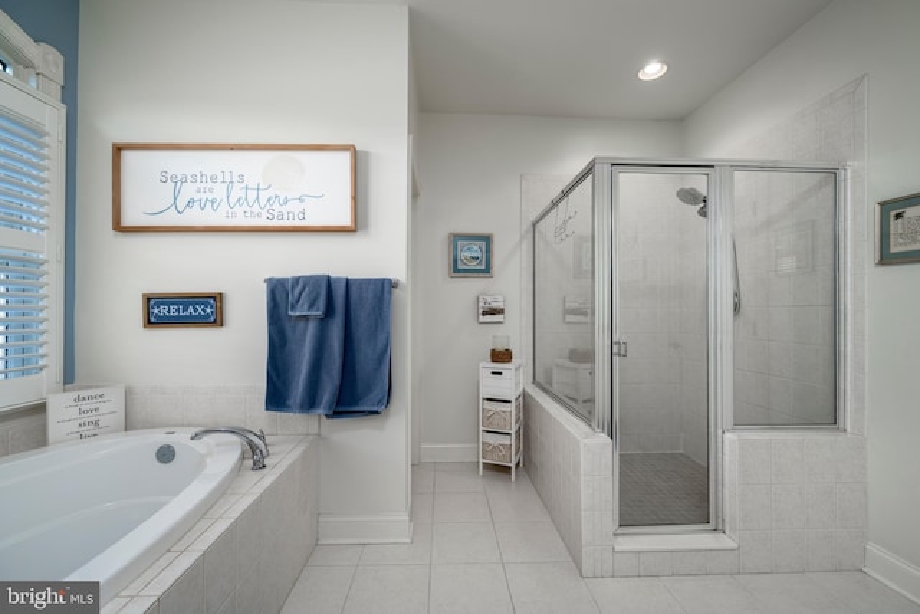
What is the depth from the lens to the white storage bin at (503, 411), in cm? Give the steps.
Edges: (480, 413), (522, 413)
Real span across the view ≈ 28.8 cm
Span in the image = 522 − 480 = 42 px
Focal length ≈ 390 px
Depth = focal length × real span / span in the image = 390 × 28.8 / 42 = 267.4 cm
